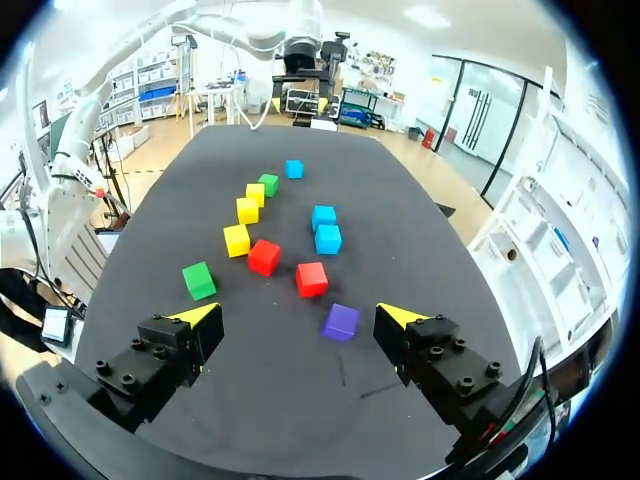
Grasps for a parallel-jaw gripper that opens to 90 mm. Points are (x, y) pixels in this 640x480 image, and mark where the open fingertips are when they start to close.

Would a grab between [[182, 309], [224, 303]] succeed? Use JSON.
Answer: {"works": false, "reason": "slips"}

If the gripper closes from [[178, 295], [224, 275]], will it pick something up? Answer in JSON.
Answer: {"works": true}

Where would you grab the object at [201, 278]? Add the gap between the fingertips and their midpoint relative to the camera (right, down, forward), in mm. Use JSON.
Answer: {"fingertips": [[183, 293], [220, 278]], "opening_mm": 52, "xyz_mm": [-126, 64, 227]}

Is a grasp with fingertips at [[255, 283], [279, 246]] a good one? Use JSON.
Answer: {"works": true}

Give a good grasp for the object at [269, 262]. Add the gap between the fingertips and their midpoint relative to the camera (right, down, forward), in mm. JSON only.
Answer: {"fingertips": [[244, 276], [284, 251]], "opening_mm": 66, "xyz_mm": [-53, 39, 267]}

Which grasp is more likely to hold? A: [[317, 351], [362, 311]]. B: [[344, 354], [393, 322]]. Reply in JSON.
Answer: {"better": "A", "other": "slips"}

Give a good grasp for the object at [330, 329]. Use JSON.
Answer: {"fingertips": [[315, 320], [359, 332]]}

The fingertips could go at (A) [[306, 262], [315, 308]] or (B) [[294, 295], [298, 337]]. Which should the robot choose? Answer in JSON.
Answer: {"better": "A", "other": "finger_hits_object"}

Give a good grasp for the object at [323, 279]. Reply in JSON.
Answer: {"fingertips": [[288, 286], [329, 281]]}

